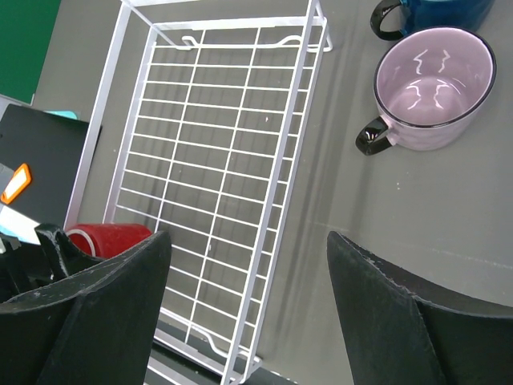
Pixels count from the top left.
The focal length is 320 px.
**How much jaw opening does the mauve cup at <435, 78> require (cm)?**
The mauve cup at <435, 78>: about 8.4 cm.

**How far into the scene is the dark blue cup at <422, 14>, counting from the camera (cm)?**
Depth: 28.9 cm.

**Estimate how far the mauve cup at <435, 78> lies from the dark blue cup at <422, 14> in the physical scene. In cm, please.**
roughly 6.9 cm

